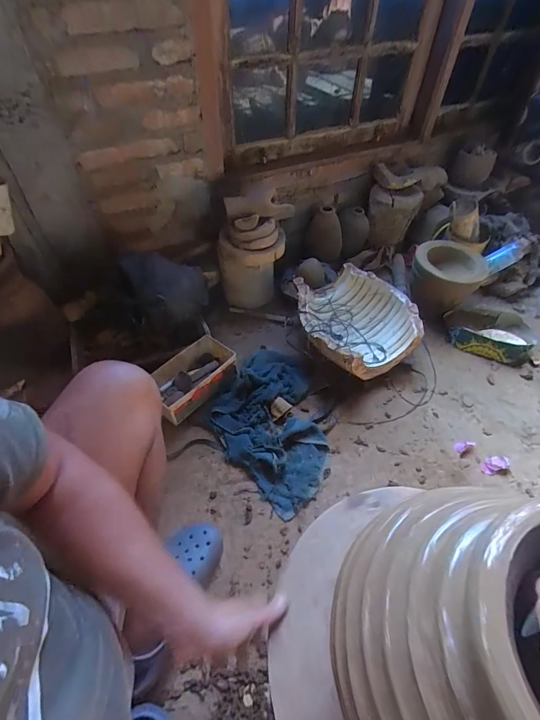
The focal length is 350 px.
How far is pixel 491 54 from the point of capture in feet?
3.85

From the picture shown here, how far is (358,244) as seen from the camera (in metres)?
1.29

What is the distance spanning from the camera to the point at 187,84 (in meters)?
0.86

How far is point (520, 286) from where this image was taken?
124.4 centimetres

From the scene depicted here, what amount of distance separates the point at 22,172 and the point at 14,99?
0.490 feet

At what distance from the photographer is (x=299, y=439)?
2.897 ft

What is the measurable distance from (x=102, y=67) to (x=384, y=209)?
0.90 metres

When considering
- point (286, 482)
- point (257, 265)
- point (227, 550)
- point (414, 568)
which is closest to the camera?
point (414, 568)

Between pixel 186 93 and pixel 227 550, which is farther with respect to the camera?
pixel 186 93

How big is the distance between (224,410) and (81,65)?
0.86 metres

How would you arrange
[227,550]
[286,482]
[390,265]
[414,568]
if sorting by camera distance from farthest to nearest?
[390,265], [286,482], [227,550], [414,568]

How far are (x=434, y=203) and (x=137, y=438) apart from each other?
131.5cm

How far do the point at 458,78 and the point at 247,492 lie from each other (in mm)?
1531

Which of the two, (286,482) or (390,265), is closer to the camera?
(286,482)

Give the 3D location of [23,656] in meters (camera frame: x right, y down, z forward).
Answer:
(-0.159, 0.191, 0.227)

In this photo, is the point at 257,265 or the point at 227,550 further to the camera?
the point at 257,265

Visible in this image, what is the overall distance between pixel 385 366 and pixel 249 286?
47.9 cm

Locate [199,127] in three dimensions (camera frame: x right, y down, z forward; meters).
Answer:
(-0.194, -0.638, 0.967)

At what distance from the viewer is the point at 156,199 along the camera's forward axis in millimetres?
1016

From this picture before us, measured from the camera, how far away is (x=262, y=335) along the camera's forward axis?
113.0 cm

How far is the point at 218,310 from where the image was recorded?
1.18m

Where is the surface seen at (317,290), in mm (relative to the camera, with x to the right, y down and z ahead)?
(156, -226, 1145)

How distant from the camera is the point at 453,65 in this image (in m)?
1.16
